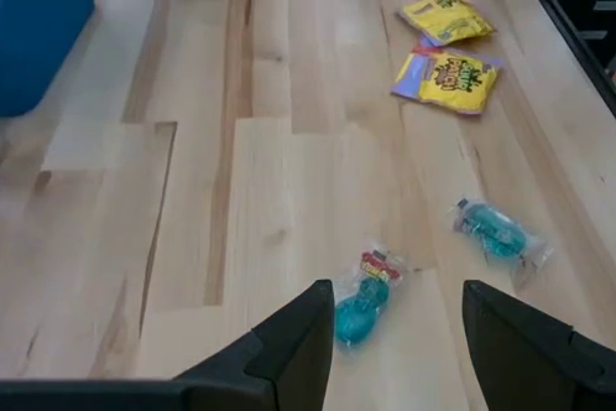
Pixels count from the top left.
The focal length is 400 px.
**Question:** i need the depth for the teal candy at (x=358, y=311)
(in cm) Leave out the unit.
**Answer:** 23

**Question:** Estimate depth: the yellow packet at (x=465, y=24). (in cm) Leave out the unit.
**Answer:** 38

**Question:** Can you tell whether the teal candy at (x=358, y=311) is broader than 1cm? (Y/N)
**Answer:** Y

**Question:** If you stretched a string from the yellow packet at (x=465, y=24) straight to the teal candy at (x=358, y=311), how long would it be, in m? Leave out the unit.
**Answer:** 0.31

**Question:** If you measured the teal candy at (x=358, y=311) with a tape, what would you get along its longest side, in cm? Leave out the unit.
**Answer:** 4

